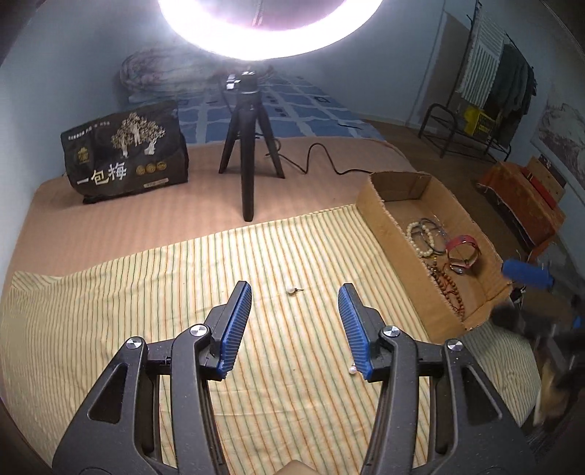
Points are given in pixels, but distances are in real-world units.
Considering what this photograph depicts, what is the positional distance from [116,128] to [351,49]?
1648 mm

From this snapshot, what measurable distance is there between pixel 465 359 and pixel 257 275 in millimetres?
232

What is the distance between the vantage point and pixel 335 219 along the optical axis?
340 millimetres

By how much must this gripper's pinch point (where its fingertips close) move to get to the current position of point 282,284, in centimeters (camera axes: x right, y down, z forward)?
(-1.2, 2.8, 12.6)

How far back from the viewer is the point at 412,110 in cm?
169.2

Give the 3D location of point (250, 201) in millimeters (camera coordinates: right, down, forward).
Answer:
(-61, -41, 320)

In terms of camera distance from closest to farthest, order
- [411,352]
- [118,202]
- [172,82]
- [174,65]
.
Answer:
[411,352] → [118,202] → [174,65] → [172,82]

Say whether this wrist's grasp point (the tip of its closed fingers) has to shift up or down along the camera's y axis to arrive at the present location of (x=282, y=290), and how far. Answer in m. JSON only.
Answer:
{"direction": "down", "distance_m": 0.034}

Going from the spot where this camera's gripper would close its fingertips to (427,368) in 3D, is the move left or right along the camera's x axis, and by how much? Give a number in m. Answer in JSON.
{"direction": "right", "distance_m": 0.050}

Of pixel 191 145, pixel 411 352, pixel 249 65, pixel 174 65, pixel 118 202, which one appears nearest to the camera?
pixel 411 352

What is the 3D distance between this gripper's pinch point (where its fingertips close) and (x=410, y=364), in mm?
84

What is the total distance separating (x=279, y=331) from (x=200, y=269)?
0.389 ft

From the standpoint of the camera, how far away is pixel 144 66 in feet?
1.989

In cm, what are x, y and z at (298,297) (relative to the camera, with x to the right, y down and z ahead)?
(0.6, 7.5, 24.8)

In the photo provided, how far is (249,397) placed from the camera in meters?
0.167

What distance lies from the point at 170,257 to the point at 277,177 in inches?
9.17

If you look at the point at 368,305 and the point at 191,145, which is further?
the point at 191,145

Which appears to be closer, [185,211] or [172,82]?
[185,211]

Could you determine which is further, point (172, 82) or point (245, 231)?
point (172, 82)

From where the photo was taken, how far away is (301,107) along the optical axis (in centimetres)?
73.4

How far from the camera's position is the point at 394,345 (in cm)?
6.8

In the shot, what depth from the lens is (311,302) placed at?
0.804 feet

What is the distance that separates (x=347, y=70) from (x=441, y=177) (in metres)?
1.025

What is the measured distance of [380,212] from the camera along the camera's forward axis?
0.283 meters

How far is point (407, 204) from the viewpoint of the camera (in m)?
0.381

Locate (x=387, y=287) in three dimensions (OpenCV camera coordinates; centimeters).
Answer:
(12.1, 7.4, 26.8)

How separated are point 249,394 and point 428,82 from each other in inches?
93.51
